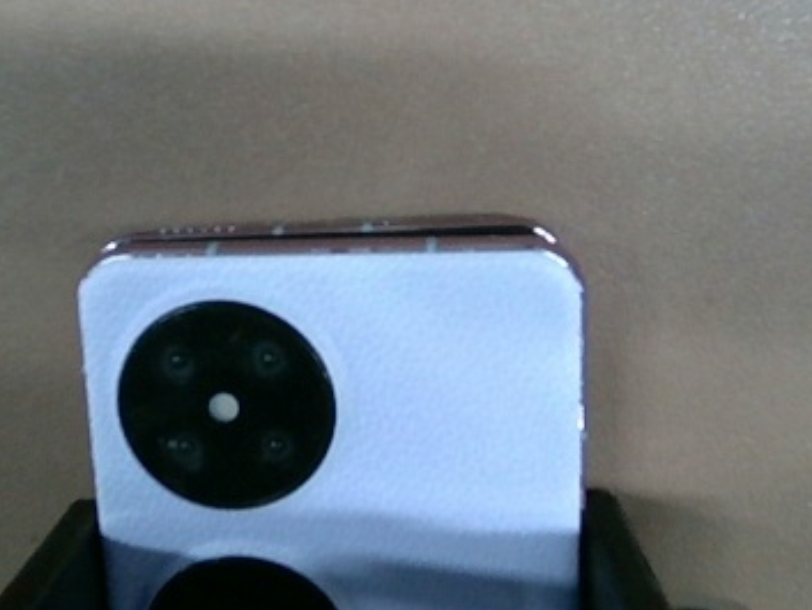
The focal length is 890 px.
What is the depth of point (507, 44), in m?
0.133
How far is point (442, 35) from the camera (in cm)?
13.3
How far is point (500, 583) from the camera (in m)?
0.132
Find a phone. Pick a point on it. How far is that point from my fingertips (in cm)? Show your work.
Where the fingertips would meet: pixel (347, 523), depth ~ 16.4 cm
Phone: pixel (336, 408), depth ~ 12.9 cm
Ahead = object depth - fingertip depth = 12.9 - 16.4 = -3.5 cm
Right of the fingertips ~ 0.1 cm
Down from the fingertips ~ -2.9 cm
Distance = sqrt(ahead**2 + right**2 + down**2) = sqrt((-3.5)**2 + 0.1**2 + (-2.9)**2) = 4.5 cm
